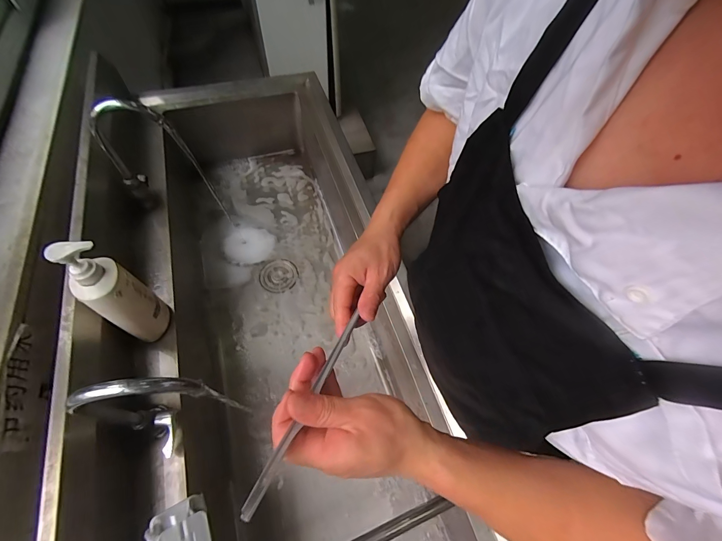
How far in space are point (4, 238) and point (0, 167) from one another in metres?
0.18

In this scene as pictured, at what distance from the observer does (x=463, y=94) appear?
368 mm

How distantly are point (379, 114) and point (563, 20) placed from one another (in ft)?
6.35

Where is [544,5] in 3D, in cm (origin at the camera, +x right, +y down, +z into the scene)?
(11.7, -16.9, 20.9)

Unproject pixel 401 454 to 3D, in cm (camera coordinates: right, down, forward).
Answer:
(3.2, 14.4, 25.6)

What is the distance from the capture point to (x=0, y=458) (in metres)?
0.43

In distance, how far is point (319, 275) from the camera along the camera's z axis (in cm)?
94.4

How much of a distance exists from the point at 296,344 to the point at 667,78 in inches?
32.11

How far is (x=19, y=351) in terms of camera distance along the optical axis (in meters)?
0.50

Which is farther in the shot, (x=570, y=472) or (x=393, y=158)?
(x=393, y=158)

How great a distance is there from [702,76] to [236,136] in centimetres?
108.3

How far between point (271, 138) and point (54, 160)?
565mm

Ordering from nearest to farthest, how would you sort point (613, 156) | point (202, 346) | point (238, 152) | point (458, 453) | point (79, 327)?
1. point (613, 156)
2. point (458, 453)
3. point (79, 327)
4. point (202, 346)
5. point (238, 152)

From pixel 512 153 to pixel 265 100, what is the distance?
94.6cm

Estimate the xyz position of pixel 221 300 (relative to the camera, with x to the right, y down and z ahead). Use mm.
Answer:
(-383, 83, 897)

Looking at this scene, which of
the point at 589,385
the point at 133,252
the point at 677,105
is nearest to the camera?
the point at 677,105

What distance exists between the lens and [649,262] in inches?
6.09

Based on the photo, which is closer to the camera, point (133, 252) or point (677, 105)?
point (677, 105)

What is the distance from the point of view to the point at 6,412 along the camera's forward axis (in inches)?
17.94

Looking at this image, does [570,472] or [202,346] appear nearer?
[570,472]

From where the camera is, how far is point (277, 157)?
1142mm

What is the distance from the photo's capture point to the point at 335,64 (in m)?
1.47

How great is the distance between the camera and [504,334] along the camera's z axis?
0.875ft
